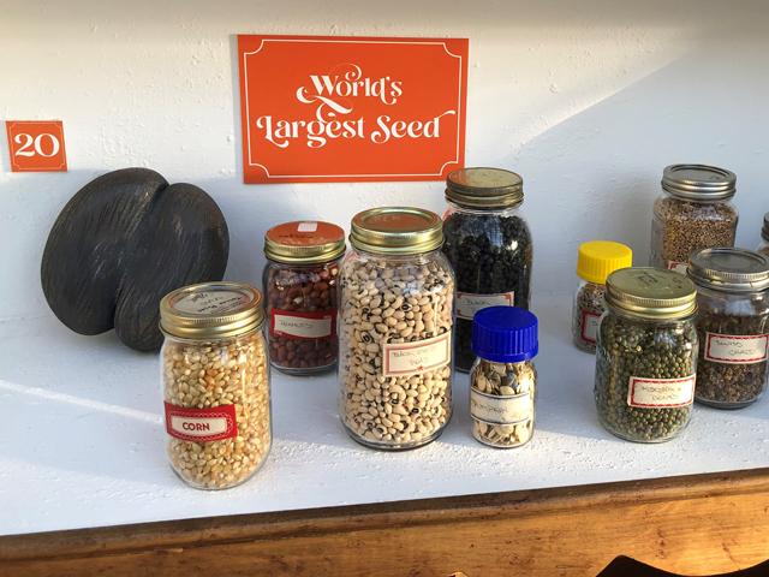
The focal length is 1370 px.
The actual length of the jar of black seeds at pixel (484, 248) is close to 16.9 centimetres.
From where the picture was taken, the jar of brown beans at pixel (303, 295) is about 114.3 centimetres away.
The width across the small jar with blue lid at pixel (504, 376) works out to 5.0 centimetres.
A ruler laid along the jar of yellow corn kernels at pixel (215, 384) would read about 14.7 centimetres.
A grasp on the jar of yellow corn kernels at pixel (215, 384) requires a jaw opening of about 7.6 centimetres.
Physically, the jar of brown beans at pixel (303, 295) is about 12.8 centimetres in length.
